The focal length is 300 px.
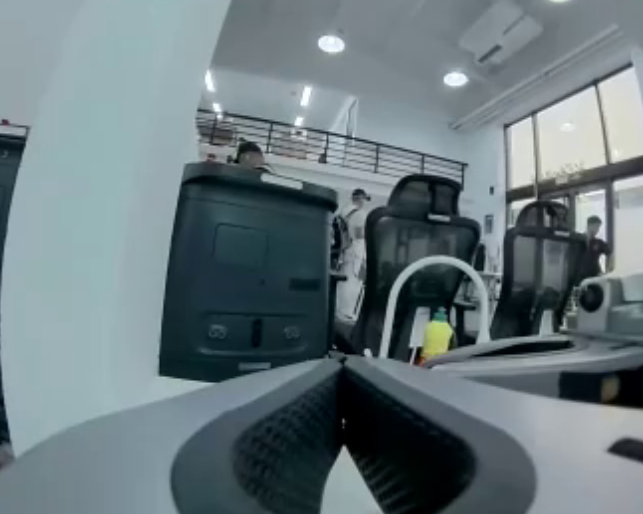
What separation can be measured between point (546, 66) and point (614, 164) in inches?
81.19

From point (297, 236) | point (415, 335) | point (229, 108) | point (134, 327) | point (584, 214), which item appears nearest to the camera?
point (134, 327)

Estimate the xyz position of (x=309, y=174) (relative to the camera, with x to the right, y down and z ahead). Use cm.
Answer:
(-24.6, -162.1, 572.5)

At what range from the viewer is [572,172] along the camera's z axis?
417.7cm

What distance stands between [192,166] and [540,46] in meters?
6.030

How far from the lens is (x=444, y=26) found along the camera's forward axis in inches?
157.42

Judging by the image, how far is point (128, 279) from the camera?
0.422 m

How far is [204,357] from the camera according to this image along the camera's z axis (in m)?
0.820

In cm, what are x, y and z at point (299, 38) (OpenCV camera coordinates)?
(-47.6, -413.3, 483.6)

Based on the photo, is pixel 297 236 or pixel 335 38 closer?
pixel 297 236

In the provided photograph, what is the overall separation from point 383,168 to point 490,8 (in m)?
3.624

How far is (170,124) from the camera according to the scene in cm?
47.9

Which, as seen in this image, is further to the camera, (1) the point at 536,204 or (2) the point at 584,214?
(2) the point at 584,214

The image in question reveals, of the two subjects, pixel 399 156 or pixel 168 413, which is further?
pixel 399 156

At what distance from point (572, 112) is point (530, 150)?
1.183 meters

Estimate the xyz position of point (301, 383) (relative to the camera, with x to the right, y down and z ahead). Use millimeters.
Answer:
(-7, 41, 94)

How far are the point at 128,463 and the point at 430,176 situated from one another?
114.9cm

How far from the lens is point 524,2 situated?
9.893 feet

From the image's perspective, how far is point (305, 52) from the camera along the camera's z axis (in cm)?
518.3

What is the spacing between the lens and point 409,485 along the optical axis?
78 mm

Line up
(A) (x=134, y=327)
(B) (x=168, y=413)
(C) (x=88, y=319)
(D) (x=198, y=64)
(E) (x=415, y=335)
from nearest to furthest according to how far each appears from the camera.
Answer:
(B) (x=168, y=413), (C) (x=88, y=319), (A) (x=134, y=327), (D) (x=198, y=64), (E) (x=415, y=335)

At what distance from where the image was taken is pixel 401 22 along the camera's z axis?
4.138 meters

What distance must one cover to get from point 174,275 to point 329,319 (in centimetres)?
57.2
